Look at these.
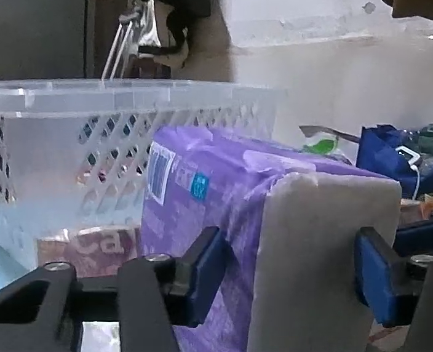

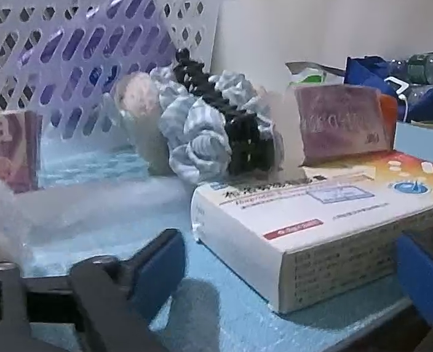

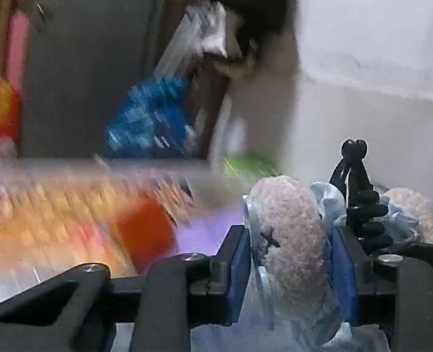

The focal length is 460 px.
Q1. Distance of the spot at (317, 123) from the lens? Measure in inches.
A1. 50.8 inches.

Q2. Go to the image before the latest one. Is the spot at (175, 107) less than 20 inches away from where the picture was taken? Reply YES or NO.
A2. YES.

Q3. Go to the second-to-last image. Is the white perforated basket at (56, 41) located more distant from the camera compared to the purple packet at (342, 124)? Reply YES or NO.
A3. YES.

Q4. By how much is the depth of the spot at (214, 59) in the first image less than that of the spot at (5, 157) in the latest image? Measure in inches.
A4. 32.5 inches.

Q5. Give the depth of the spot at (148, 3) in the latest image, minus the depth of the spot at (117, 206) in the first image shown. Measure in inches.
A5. 90.6 inches.

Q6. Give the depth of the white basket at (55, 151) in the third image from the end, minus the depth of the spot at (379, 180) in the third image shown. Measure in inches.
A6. -31.3 inches.

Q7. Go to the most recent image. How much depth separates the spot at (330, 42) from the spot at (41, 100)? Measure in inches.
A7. 49.3 inches.

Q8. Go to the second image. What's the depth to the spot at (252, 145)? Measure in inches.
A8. 7.9 inches.

